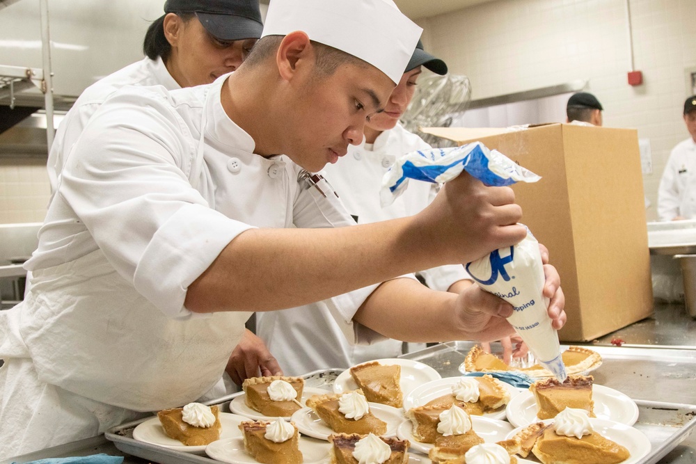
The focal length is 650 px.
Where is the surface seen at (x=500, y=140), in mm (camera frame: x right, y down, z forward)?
(497, -297, 2117)

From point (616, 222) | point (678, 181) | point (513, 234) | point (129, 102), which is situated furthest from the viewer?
point (678, 181)

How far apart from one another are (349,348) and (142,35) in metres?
2.57

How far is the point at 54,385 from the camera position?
1.25m

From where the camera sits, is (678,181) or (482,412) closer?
(482,412)

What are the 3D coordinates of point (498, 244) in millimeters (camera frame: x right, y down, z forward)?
(201, 17, 869)

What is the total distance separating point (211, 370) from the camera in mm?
1351

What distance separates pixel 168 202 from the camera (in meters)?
0.90

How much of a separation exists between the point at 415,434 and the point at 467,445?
13 cm

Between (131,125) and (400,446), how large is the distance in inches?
25.7

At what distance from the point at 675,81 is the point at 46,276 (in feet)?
19.4

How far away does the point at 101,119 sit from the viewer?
1.03 meters

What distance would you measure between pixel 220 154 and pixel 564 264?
3.94 ft

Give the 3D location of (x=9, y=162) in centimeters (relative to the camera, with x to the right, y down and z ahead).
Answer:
(-214, -44, 412)

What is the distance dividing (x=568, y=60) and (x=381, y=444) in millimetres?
6064

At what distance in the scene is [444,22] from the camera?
6.98 m

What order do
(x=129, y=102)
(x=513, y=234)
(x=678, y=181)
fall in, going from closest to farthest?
(x=513, y=234) → (x=129, y=102) → (x=678, y=181)

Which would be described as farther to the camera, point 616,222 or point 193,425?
point 616,222

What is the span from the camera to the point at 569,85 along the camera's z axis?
629 centimetres

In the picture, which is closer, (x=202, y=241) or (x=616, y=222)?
(x=202, y=241)

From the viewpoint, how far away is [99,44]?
369cm

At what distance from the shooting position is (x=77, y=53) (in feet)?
11.9

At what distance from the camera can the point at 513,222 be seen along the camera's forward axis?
0.87 m
